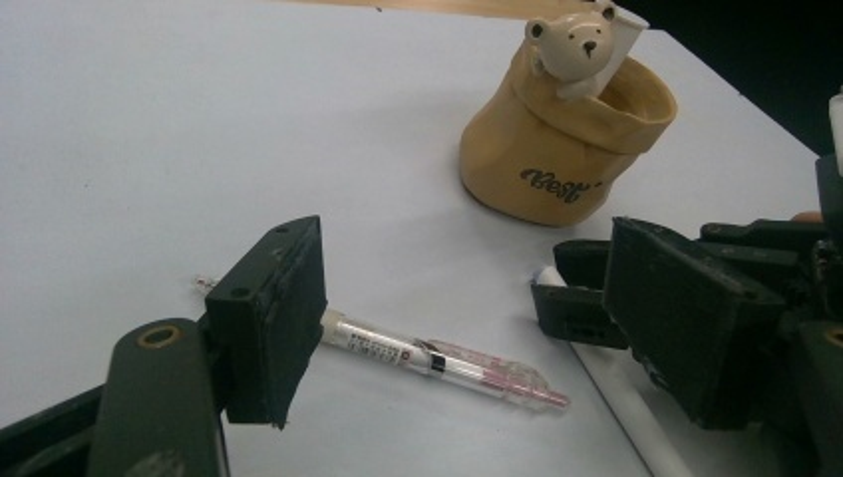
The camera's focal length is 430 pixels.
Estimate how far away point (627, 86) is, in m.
0.225
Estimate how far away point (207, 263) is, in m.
0.167
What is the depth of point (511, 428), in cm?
16.4
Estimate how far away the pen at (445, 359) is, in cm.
16.4
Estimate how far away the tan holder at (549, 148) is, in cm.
20.8
